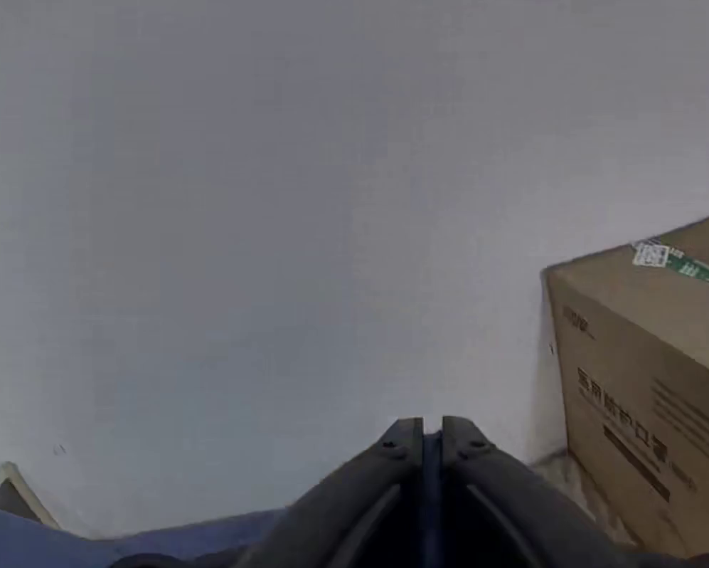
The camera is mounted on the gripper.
the spot at (663, 132) depth from viewpoint	63.2 cm.
the spot at (298, 558) depth from viewpoint	5.8 cm.
the spot at (593, 74) depth from viewpoint	61.5 cm.
the spot at (164, 497) depth from viewpoint	87.0 cm.
the spot at (686, 268) depth from viewpoint	54.4 cm.
the spot at (284, 41) depth from viewpoint	62.0 cm.
the spot at (149, 440) camera distance	82.5 cm.
Euclidean the spot at (298, 558)–the spot at (593, 74)	85.6 cm.
